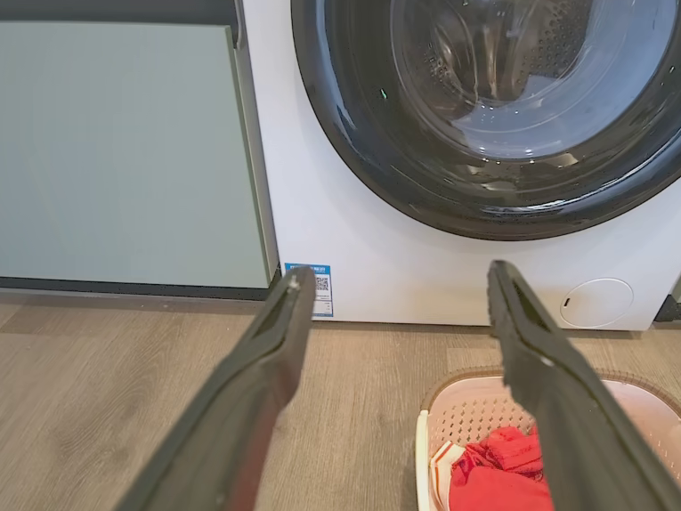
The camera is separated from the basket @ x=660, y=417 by 440 millimetres.
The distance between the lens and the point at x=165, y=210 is 640 millimetres.
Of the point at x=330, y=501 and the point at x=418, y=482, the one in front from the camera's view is the point at x=418, y=482.
